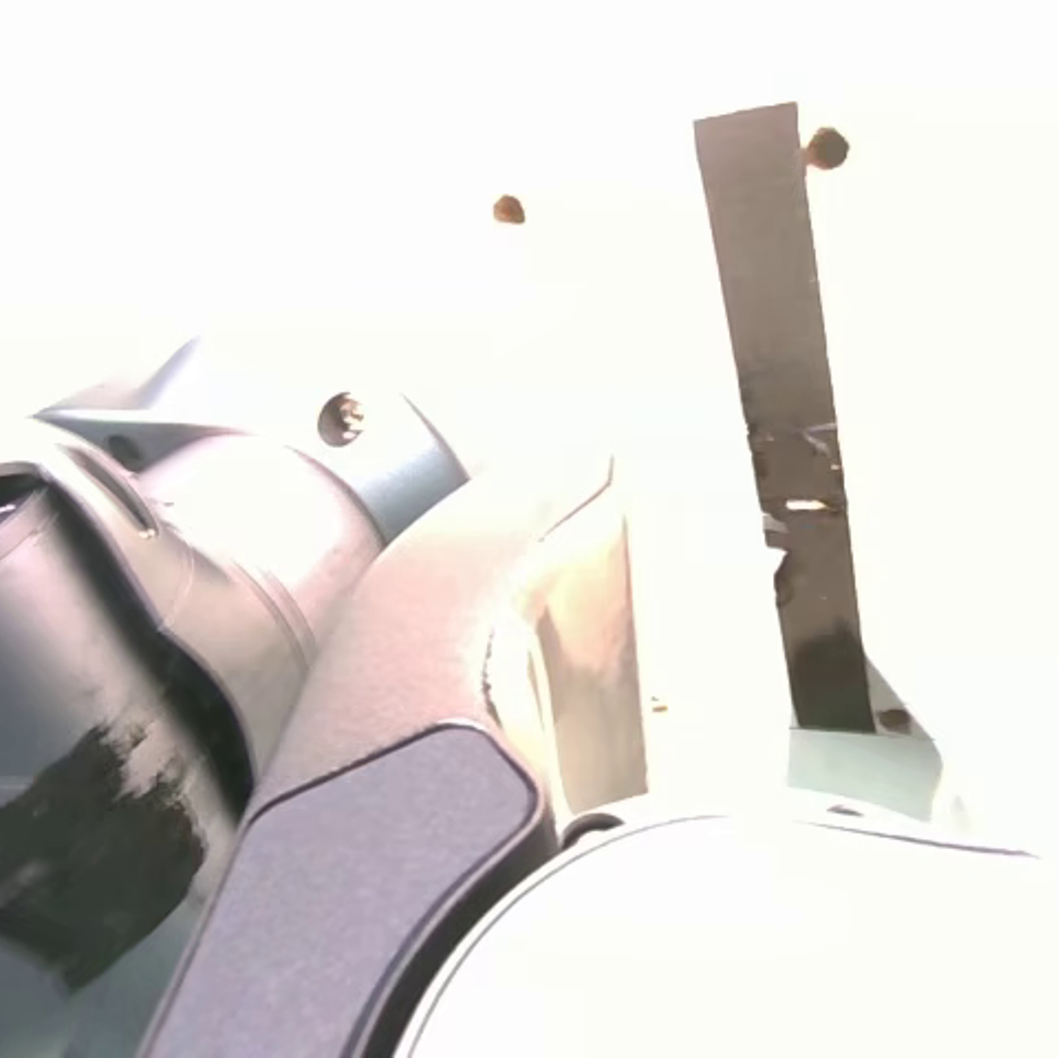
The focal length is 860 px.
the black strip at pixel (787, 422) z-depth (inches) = 7.2
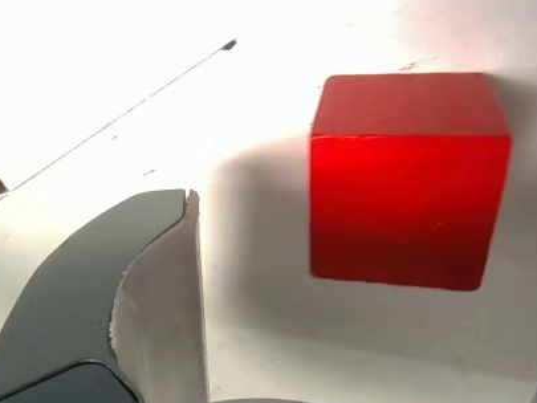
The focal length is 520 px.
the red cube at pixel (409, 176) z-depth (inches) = 4.0
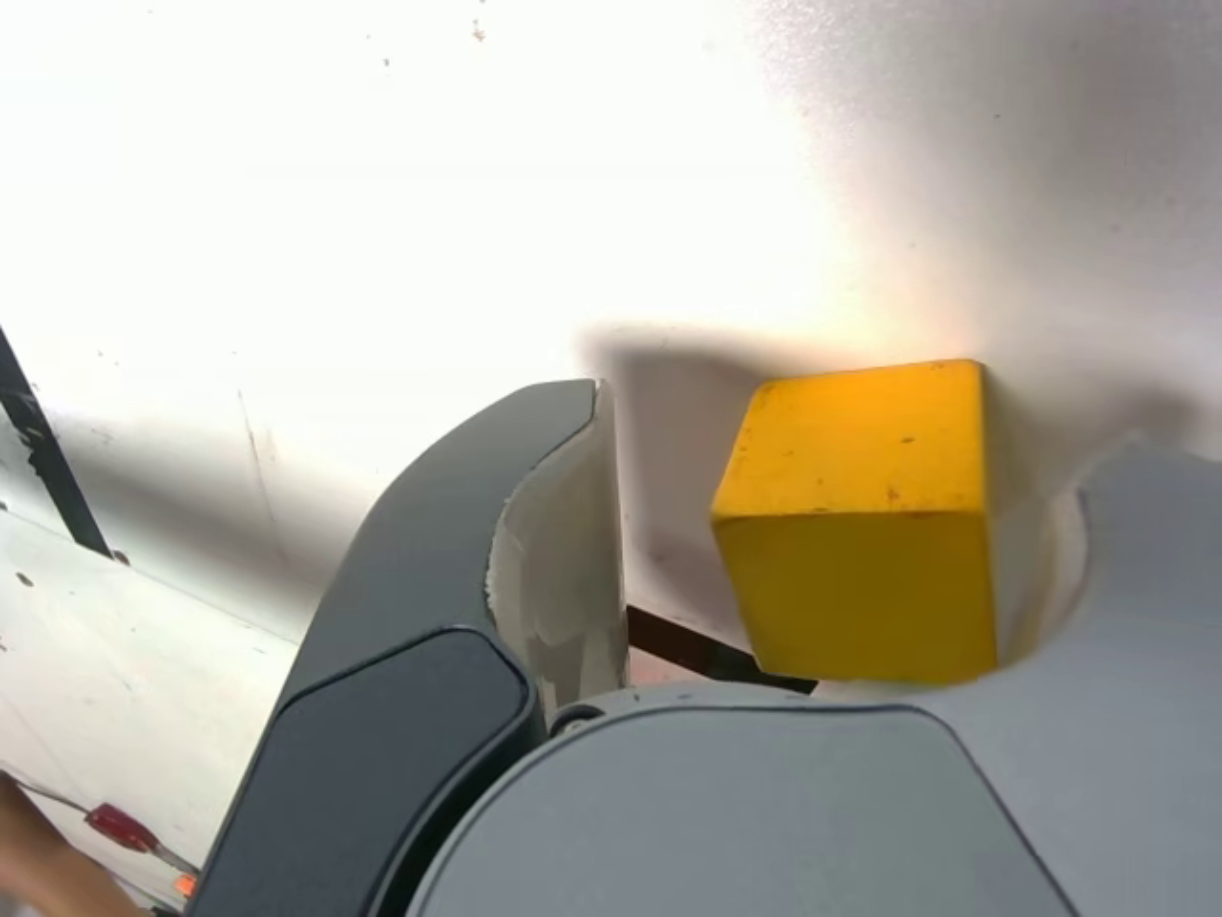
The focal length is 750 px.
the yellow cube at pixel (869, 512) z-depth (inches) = 4.1
